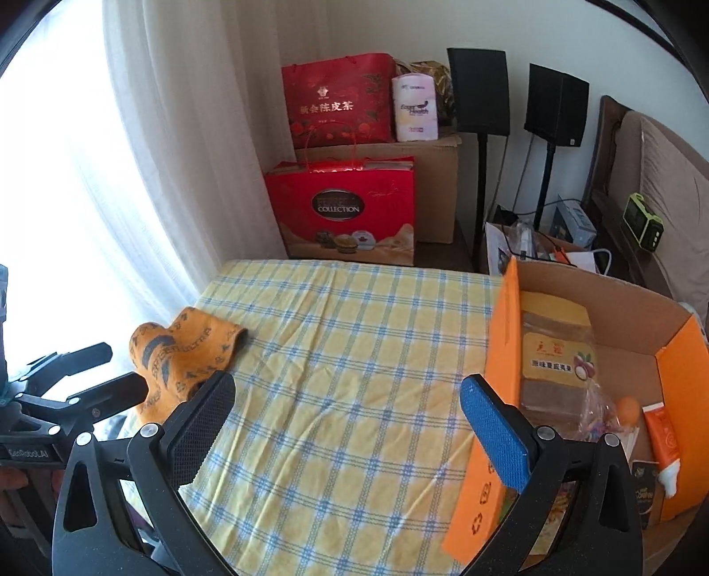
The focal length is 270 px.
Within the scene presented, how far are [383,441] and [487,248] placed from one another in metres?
0.495

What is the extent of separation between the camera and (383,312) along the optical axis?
314 mm

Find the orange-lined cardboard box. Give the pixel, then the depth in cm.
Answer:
(503, 355), 18.0 cm

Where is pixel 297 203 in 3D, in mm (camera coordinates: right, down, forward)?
(-111, -204, 581)

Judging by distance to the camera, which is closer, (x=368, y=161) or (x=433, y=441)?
(x=433, y=441)

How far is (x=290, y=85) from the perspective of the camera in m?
0.457

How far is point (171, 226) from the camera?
1.069ft

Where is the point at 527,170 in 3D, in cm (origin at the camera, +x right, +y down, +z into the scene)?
(60.5, -41.7, 70.3)

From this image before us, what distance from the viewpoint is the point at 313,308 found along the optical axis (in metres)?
0.334

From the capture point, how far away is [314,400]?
24.8 centimetres

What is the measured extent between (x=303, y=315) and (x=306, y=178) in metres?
0.337

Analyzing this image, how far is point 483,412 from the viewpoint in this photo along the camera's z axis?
83 millimetres

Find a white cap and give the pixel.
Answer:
(669,478)

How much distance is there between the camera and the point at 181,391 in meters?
0.228

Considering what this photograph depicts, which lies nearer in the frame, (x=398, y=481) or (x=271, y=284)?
(x=398, y=481)

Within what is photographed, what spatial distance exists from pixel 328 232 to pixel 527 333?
50.4 centimetres

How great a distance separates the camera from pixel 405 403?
23.4 cm

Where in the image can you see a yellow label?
(559, 355)

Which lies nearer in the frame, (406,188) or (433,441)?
(433,441)

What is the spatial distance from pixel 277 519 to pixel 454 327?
261 mm
